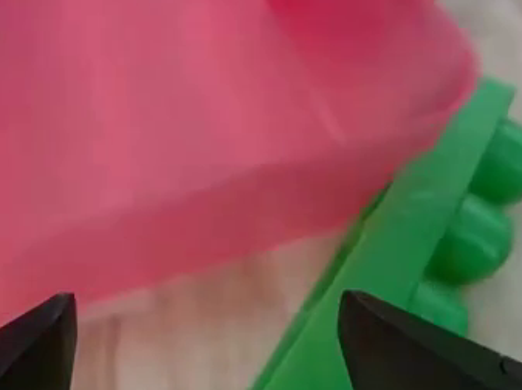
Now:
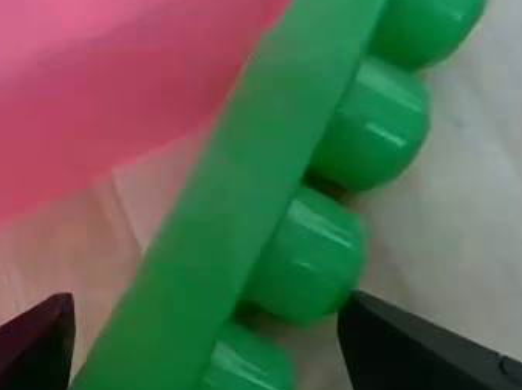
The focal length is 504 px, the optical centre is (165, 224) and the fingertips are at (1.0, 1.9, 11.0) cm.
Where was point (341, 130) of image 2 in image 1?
[452, 239]
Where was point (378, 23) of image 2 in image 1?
[475, 173]
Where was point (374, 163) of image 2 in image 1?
[475, 263]
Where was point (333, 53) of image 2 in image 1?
[445, 188]
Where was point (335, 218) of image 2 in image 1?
[450, 296]
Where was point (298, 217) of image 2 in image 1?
[424, 293]
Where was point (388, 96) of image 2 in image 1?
[483, 219]
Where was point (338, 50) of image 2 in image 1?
[448, 187]
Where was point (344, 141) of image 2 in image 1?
[455, 247]
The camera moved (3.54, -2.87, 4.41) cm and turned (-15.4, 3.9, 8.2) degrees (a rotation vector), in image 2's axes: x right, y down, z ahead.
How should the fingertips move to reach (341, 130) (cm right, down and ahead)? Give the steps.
Match in image 1: (452, 239)
Lens distortion: small
Corrected for the turn = (452, 239) rotated by (15.4, -3.9, -8.2) degrees = (408, 64)
Parallax in x = 408 − 341 = 67 px
Pixels from centre = 408 − 165 = 243 px
Depth = (focal length × move right − pixels from centre × move ahead) / parallax = (504 × 3.54 − 243 × 4.41) / 67 = (1784.16 − 1071.63) / 67 = 712.53 / 67 = 10.6 cm
Right of the camera = (x − centre x) × depth / focal length = (341 − 165) × 10.6 / 504 = 3.7 cm
Down from the camera = (y − centre y) × depth / focal length = (130 − 224) × 10.6 / 504 = -2.0 cm
Offset = (right, down, depth) − fingertips = (3.7, -2.0, 10.6) − (1.0, 1.9, 11.0) = (2.7, -3.9, -0.4) cm
Between the fingers? no
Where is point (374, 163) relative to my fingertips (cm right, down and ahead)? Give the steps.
Match in image 1: (475, 263)
Lens distortion: small
Corrected for the turn = (475, 263) rotated by (15.4, -3.9, -8.2) degrees = (430, 86)
Parallax in y = 86 − 163 = -77 px
Pixels from centre = 86 − 224 = -138 px
Depth = (focal length × move down − pixels from centre × move ahead) / parallax = (504 × (-2.87) − (-138) × 4.41) / (-77) = (-1446.48 − (-608.58)) / (-77) = -837.9 / (-77) = 10.9 cm
Right of the camera = (x − centre x) × depth / focal length = (374 − 165) × 10.9 / 504 = 4.5 cm
Down from the camera = (y − centre y) × depth / focal length = (163 − 224) × 10.9 / 504 = -1.3 cm
Offset = (right, down, depth) − fingertips = (4.5, -1.3, 10.9) − (1.0, 1.9, 11.0) = (3.5, -3.2, -0.1) cm
Between the fingers? no
